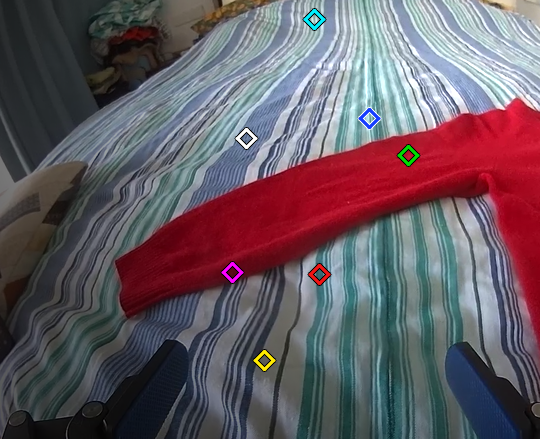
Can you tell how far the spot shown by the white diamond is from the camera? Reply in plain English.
Somewhere near 38.7 cm.
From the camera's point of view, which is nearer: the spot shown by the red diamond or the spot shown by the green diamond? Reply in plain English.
Looks like the spot shown by the red diamond.
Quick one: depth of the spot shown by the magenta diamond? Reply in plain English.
Depth: 21.0 cm.
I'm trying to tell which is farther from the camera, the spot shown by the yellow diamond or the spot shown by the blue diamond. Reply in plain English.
The spot shown by the blue diamond is more distant.
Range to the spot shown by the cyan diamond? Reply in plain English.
I'd estimate 115.6 cm.
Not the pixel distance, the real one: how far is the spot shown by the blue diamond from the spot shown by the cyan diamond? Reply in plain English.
I get 111.7 cm.
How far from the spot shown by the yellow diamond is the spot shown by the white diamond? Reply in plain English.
Roughly 29.6 cm in a straight line.
